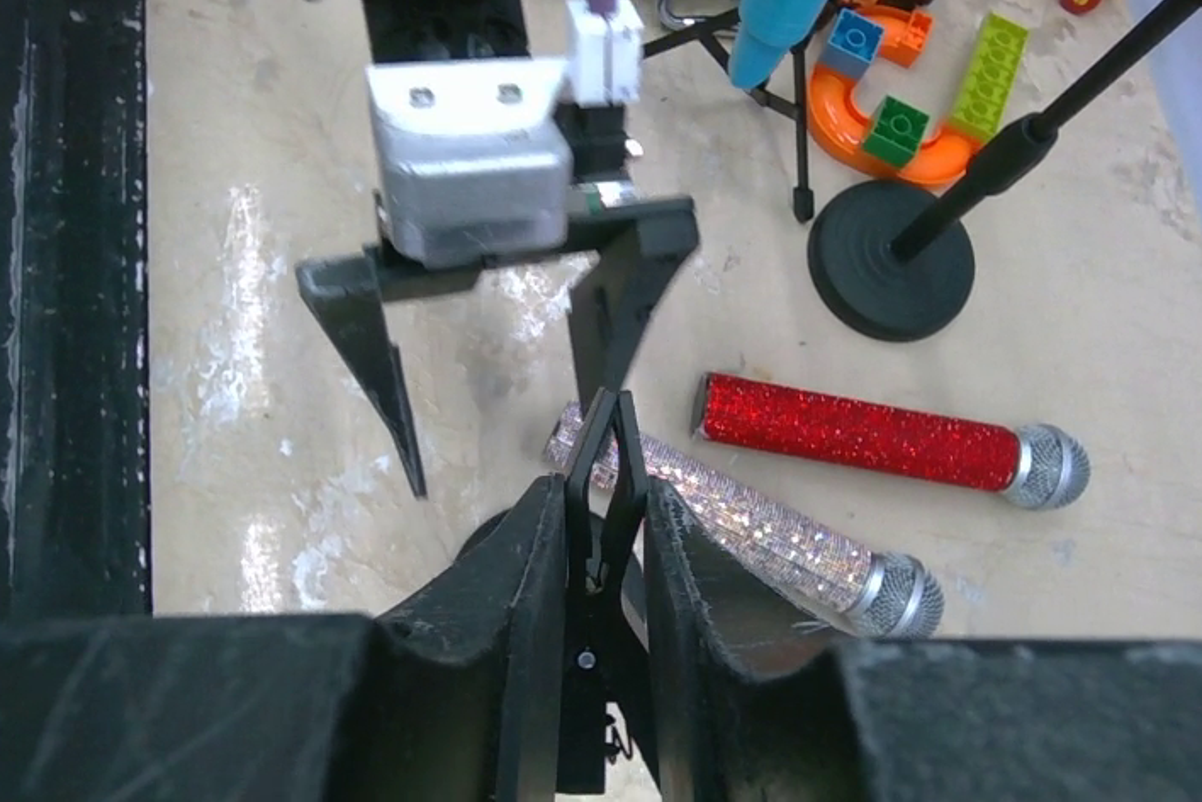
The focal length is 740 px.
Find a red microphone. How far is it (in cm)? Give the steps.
Pixel: (1026, 463)
Edges: (696, 398), (1089, 477)
Span in pixels = √((1089 - 696)² + (477 - 398)²) = 401 px
True span ≈ 22.9 cm
Distance = focal length · true span / span in pixels = 740 · 22.9 / 401 = 42.3 cm
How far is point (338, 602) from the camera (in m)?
0.394
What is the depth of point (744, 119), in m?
0.495
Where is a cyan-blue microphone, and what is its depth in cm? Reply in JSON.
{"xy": [761, 36], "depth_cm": 30.5}
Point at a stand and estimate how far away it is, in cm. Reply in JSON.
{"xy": [892, 250], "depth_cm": 46.5}
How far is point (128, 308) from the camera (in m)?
0.413
